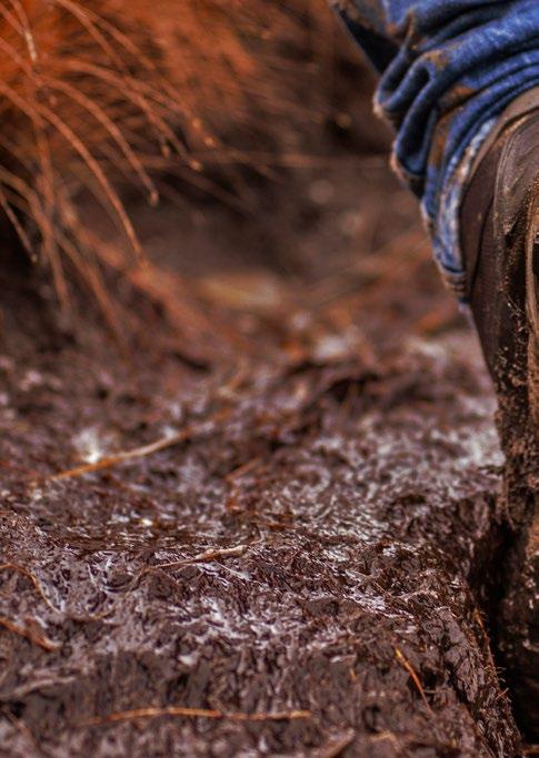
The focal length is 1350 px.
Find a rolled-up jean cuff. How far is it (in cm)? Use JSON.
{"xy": [452, 216], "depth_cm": 77.5}
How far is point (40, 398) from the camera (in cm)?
93.6
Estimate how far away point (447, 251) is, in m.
0.793
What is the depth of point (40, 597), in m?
0.662
